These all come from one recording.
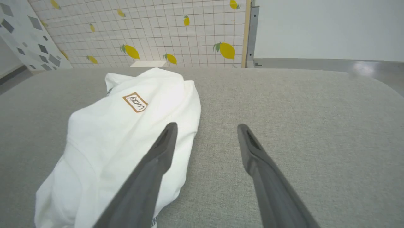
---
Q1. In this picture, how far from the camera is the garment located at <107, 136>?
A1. 17.7 centimetres

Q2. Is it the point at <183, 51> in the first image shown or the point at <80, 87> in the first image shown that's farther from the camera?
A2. The point at <183, 51> in the first image shown

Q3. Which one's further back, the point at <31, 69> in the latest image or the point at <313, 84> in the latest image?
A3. The point at <31, 69> in the latest image

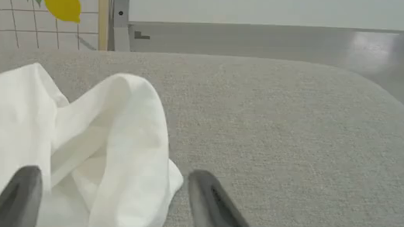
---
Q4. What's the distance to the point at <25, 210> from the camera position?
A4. 7.9 centimetres

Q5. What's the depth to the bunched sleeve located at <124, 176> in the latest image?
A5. 17.8 centimetres

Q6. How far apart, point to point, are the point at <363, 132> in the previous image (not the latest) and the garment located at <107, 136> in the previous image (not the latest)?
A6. 34.0 centimetres

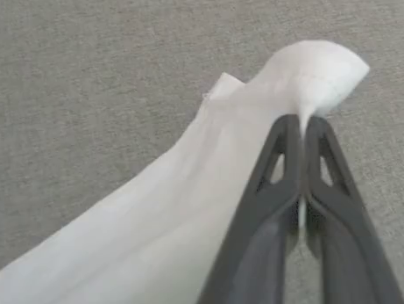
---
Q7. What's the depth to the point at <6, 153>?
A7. 18.1 centimetres

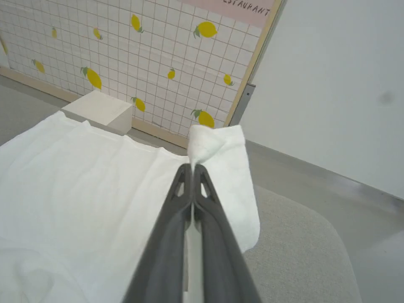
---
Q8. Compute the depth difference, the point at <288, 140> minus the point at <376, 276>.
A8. 27.3 centimetres

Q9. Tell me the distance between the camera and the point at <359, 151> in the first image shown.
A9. 19.0 centimetres

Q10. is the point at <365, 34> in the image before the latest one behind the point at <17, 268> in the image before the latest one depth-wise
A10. Yes

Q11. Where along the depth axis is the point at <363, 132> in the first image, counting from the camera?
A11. 21.2 centimetres

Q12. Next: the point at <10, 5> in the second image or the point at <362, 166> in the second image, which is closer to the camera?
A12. The point at <362, 166> in the second image

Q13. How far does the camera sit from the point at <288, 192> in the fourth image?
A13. 104.6 centimetres

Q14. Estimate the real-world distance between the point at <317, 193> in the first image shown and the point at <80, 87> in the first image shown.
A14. 49.9 centimetres

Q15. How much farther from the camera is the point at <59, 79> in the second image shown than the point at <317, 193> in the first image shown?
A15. 16.9 centimetres

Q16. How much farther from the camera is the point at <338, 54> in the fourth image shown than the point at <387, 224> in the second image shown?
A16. 57.4 centimetres

